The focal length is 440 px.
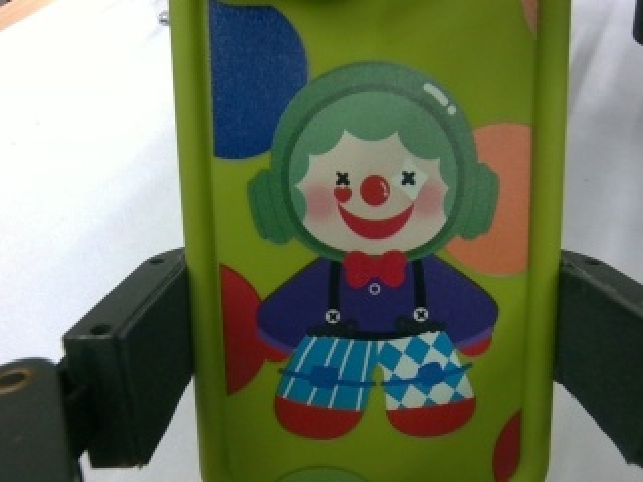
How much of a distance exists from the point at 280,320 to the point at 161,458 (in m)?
0.09

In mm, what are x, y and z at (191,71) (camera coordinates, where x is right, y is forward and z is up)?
(-21, 72, 28)

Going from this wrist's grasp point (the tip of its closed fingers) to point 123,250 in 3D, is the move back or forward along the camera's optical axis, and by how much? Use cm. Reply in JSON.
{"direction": "forward", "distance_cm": 8.1}

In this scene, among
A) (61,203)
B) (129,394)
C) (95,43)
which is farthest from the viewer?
(95,43)

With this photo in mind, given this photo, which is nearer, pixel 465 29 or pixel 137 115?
pixel 465 29

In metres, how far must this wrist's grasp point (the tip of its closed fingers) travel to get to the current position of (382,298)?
0.03

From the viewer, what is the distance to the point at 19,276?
190 millimetres

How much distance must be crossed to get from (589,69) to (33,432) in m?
0.28

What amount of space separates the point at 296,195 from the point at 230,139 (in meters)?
0.01

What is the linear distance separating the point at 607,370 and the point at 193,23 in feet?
0.29

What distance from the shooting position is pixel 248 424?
0.271ft

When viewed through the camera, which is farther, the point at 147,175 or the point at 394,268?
the point at 147,175

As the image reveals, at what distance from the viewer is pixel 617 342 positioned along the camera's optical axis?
6.5cm

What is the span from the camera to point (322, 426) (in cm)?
8.2

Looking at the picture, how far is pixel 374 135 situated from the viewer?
0.07 meters

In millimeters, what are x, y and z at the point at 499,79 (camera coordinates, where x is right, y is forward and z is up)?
(30, 72, 27)

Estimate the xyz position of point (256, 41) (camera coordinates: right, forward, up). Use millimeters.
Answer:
(-11, 72, 33)

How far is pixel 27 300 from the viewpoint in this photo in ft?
0.60

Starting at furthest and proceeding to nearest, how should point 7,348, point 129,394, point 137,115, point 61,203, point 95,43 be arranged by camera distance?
point 95,43 → point 137,115 → point 61,203 → point 7,348 → point 129,394

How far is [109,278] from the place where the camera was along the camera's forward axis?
18.5 cm

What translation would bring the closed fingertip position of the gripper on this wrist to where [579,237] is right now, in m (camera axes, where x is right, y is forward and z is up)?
(0.091, 0.061, 0.008)

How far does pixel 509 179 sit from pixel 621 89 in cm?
20.5

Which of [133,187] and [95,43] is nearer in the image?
[133,187]

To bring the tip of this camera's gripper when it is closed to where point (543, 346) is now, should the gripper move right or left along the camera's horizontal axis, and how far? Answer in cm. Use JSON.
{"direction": "right", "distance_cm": 2.8}

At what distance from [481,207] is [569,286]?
21 mm

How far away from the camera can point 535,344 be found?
79mm

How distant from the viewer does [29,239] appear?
20.2 cm
